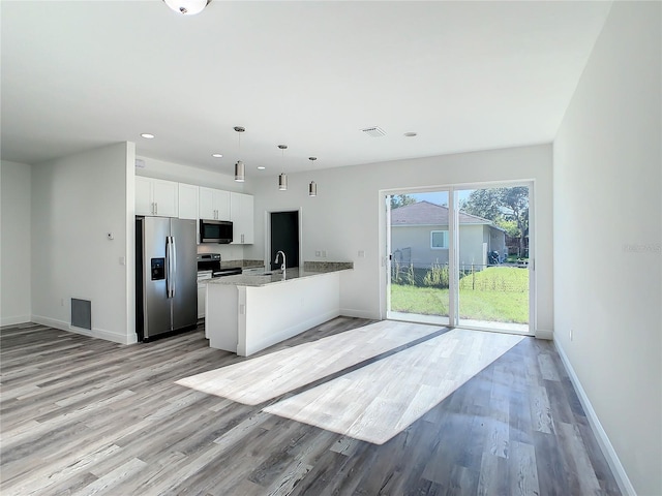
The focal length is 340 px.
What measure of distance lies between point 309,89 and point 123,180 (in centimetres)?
310

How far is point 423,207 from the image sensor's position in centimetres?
551

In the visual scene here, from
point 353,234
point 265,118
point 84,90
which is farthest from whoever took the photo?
point 353,234

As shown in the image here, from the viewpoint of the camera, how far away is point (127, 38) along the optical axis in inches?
87.4

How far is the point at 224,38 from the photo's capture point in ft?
7.27

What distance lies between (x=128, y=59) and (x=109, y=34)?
29cm

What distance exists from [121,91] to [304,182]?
3717 millimetres

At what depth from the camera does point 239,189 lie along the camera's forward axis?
712 centimetres

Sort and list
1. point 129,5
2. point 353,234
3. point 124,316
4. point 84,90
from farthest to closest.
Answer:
1. point 353,234
2. point 124,316
3. point 84,90
4. point 129,5

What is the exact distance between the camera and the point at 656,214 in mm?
1451

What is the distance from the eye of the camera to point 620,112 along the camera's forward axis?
74.5 inches

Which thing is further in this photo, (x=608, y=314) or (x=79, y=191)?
(x=79, y=191)

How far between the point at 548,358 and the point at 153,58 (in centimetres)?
483

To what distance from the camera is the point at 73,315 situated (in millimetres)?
5172

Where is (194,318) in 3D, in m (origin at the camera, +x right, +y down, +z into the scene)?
(-2.13, 1.11, 5.30)

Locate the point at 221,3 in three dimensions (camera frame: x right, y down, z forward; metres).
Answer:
(-0.61, -1.37, 1.89)

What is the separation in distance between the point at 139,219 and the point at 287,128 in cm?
245

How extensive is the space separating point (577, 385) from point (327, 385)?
2.21 meters

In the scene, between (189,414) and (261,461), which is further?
(189,414)

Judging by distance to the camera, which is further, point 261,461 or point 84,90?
point 84,90

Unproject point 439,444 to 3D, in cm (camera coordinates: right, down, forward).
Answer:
(72, 132, 226)

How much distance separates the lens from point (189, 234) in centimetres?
523

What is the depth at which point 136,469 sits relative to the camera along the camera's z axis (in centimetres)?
201
